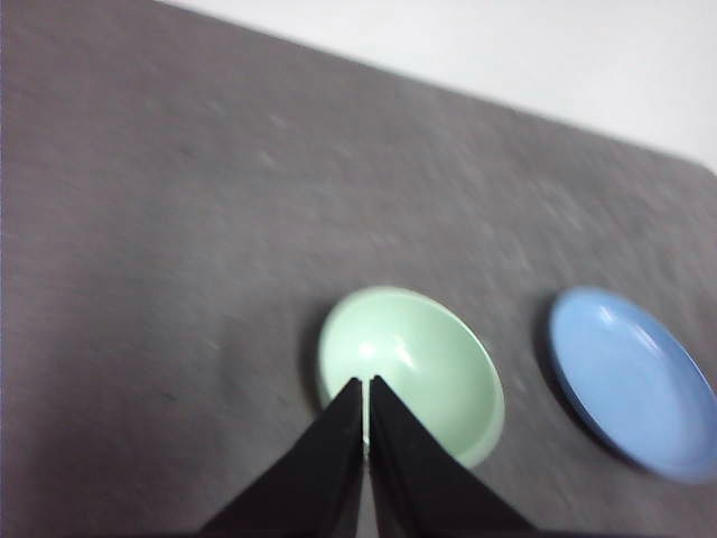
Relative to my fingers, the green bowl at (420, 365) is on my right.
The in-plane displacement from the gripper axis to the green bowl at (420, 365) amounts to 4.2 cm right and 14.2 cm down.
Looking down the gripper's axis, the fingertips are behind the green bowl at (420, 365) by 24.7 cm.
